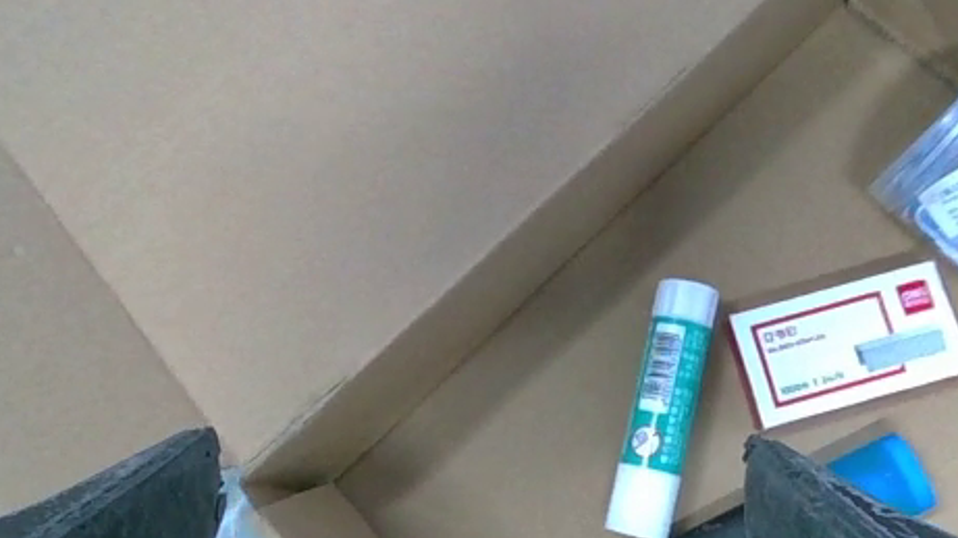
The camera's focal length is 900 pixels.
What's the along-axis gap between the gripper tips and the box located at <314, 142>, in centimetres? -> ~13.2 centimetres
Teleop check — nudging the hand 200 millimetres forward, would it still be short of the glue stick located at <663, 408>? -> no
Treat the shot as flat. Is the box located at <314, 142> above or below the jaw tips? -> above
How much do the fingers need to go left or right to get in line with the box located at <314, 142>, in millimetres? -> 55 millimetres to the left
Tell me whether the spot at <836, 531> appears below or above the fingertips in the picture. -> below
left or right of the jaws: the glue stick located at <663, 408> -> right
